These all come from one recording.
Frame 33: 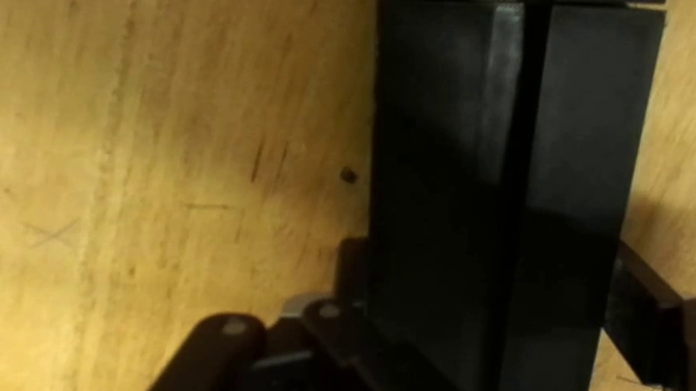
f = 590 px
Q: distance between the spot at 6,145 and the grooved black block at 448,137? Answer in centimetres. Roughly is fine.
11
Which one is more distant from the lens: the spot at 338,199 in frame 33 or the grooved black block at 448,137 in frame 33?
spot at 338,199 in frame 33
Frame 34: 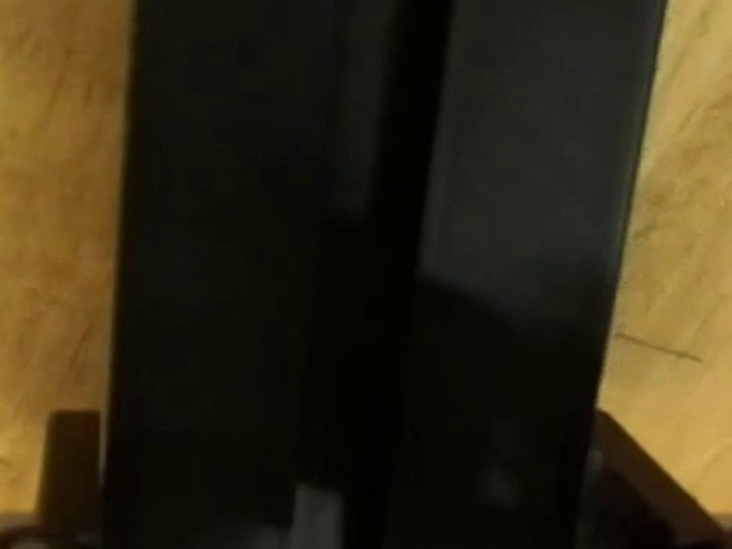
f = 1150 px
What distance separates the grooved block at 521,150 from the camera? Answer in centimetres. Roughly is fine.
15
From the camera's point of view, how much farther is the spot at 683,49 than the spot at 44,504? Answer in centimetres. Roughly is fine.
6
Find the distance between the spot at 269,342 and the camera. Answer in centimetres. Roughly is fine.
15
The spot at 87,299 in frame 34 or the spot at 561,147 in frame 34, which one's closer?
spot at 561,147 in frame 34
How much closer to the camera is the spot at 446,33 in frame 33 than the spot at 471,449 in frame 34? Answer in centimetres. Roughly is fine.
4
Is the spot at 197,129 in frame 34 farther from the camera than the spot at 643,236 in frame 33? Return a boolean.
false
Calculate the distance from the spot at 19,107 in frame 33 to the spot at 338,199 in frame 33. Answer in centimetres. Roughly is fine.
8
